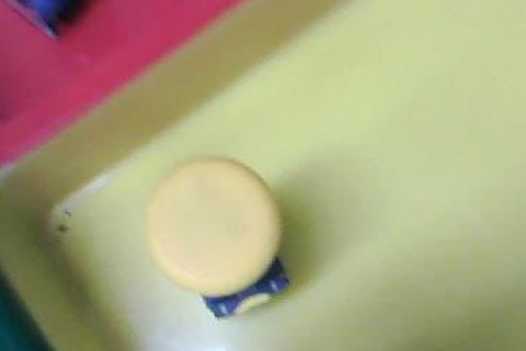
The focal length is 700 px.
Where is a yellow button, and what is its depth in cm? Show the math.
Location: (213, 220)
Endpoints: (165, 177), (262, 274)
Size in pixels = sqrt((262 - 165)^2 + (274 - 177)^2) = 137 px
Real size ≈ 3.8 cm
Depth = focal length * real size / size in pixels = 700 * 3.8 / 137 = 19.4 cm
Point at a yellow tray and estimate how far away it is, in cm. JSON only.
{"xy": [462, 95], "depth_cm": 27.1}
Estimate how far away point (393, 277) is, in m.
0.26
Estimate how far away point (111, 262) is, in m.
0.27
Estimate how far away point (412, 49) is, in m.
0.28
